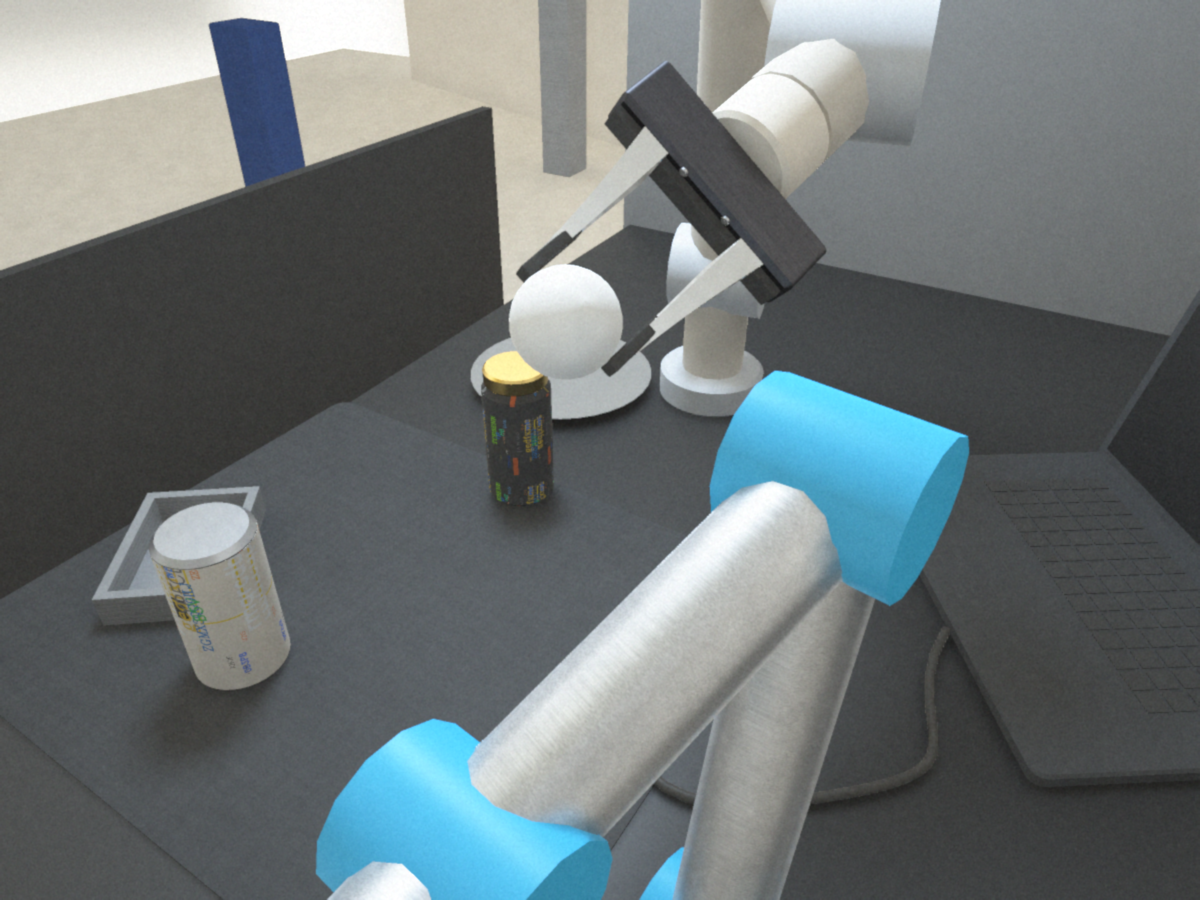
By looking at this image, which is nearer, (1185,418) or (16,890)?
(16,890)

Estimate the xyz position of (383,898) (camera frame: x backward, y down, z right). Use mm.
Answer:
(-206, 107, -52)

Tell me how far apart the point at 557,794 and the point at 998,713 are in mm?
469

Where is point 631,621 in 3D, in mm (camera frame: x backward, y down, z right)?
(-240, 48, 9)

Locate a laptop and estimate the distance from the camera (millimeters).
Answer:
[1088, 588], 681 millimeters

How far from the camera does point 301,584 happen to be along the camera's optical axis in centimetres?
69.4

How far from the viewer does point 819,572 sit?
244 millimetres

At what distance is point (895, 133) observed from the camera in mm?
517

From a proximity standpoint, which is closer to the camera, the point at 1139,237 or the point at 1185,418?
the point at 1185,418

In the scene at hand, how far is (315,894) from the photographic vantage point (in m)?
0.487

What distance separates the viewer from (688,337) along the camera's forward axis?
0.899m

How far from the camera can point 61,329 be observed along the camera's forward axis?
0.911 m

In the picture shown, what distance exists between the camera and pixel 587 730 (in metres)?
0.227

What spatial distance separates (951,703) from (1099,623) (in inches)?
5.77

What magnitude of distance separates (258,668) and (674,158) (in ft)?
1.436

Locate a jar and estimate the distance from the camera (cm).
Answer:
[517, 430], 72.6 cm

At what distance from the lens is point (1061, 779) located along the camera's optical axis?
543 mm

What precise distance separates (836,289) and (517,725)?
1.052 metres

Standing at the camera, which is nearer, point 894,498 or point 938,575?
point 894,498
